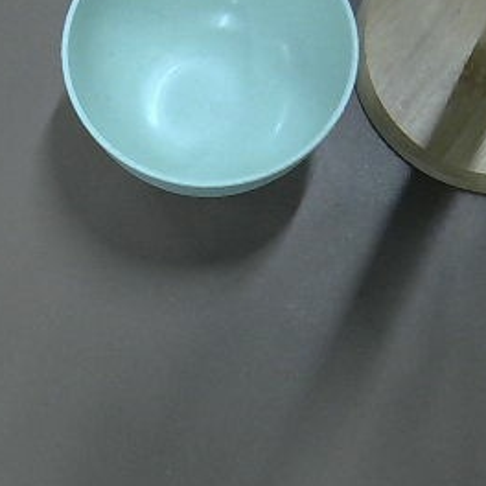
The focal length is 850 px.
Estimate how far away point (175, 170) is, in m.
0.42
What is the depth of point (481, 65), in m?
0.43
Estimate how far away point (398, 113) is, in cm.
42.7
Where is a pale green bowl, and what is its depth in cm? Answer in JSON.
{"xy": [210, 41], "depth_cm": 43.3}
